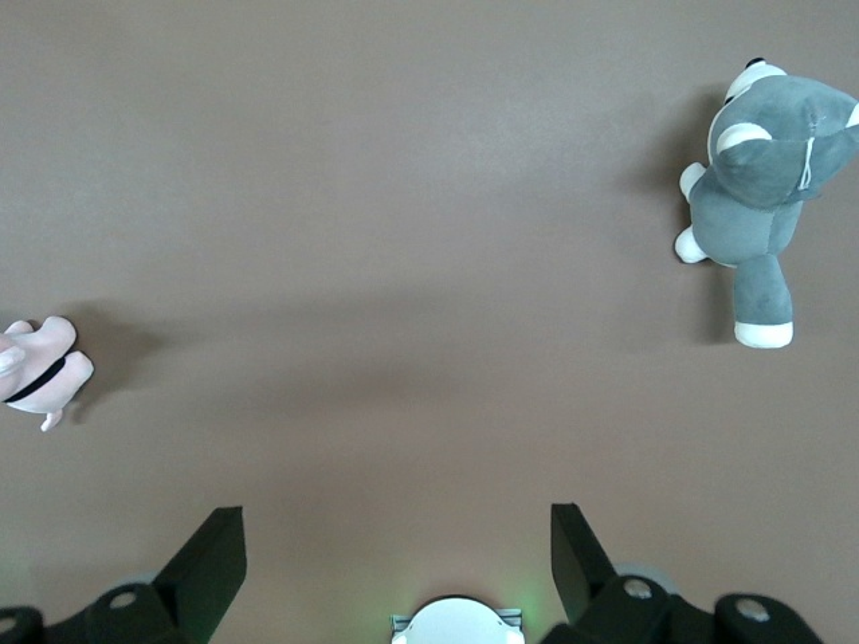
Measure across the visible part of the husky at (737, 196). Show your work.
Physical size ≈ 12.6 cm
Edges: (680, 176), (799, 218)
Size in pixels = √((799 - 680)² + (218 - 176)²) = 126 px
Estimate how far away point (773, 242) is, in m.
0.522
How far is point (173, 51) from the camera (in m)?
0.588
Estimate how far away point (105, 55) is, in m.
0.592
